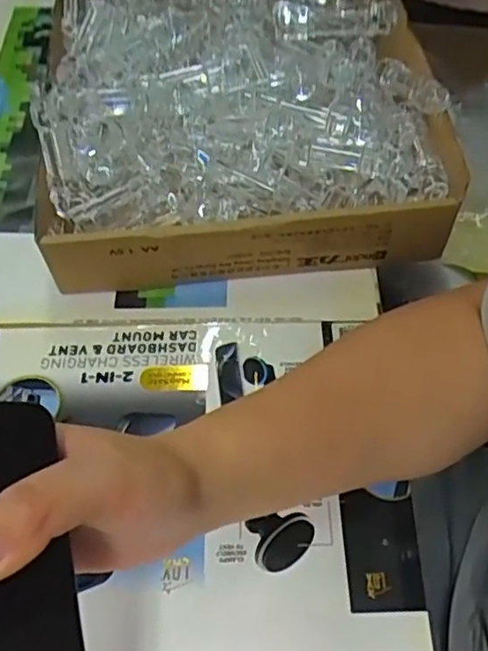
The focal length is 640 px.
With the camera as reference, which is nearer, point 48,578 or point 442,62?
point 48,578

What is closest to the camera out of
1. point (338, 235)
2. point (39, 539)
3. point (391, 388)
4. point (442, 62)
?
point (39, 539)

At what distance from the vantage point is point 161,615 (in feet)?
1.087

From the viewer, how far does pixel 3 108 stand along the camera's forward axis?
1.825ft

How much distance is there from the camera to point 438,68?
77.7cm

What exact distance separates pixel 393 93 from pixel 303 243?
0.171m

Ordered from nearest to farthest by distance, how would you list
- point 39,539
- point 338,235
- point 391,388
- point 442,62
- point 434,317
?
point 39,539 < point 391,388 < point 434,317 < point 338,235 < point 442,62

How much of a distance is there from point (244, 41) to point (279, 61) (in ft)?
0.130

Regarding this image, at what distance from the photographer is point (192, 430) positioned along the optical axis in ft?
0.899

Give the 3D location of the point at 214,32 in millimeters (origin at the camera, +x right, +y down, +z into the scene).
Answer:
(-22, -227, 499)

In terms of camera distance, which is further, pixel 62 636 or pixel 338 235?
pixel 338 235

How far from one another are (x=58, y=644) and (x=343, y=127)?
1.132ft

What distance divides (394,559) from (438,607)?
154 mm

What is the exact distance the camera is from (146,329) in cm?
43.1

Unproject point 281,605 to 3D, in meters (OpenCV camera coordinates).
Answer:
(0.020, 0.147, 0.333)

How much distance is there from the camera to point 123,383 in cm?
41.0

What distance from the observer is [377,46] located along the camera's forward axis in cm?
50.1

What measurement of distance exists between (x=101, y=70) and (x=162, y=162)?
95 mm

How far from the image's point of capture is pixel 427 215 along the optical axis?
1.355ft

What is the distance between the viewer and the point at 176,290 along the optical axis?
446 mm

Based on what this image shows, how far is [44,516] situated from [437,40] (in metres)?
0.718

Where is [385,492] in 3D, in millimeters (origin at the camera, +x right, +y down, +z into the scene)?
(80, 95, 361)

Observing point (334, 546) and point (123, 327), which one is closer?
point (334, 546)
